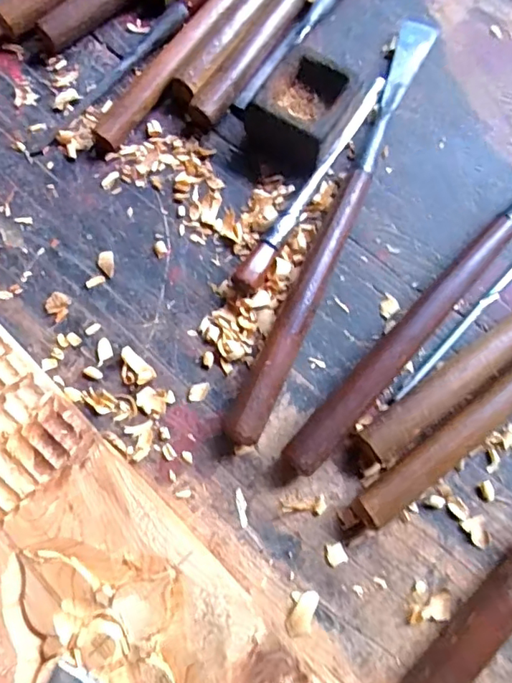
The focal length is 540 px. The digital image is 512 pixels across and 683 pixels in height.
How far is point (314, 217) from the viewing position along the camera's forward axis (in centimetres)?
28.7

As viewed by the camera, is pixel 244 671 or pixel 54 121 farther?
pixel 54 121

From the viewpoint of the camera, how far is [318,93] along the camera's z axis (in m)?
0.289

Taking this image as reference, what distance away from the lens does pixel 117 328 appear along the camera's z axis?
0.883 ft

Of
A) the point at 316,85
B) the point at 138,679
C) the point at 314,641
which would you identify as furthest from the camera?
the point at 316,85

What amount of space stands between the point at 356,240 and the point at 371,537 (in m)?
0.147

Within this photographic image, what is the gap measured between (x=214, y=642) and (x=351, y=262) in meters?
0.185

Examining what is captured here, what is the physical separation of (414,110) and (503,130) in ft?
0.167

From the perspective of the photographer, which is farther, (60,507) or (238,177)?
(238,177)

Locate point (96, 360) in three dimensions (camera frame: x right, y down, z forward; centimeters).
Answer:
(-7.9, 0.9, 26.6)

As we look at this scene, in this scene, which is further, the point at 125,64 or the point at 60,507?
the point at 125,64

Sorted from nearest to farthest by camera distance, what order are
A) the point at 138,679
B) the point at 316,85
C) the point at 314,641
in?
the point at 138,679, the point at 314,641, the point at 316,85

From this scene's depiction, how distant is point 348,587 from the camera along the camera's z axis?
9.34 inches

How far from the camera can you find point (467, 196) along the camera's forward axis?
29.2 cm

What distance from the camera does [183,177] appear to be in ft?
0.962

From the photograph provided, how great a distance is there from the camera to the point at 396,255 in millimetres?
284

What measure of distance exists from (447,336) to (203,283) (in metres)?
0.126

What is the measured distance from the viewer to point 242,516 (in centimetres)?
24.5

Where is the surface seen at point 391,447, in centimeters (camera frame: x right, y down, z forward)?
(6.1, 4.7, 24.2)

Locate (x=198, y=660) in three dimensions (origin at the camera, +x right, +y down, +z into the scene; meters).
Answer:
(-0.022, 0.120, 0.204)

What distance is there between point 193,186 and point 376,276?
10.9 cm

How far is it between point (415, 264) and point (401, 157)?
63mm

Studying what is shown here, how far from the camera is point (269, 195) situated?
0.289m
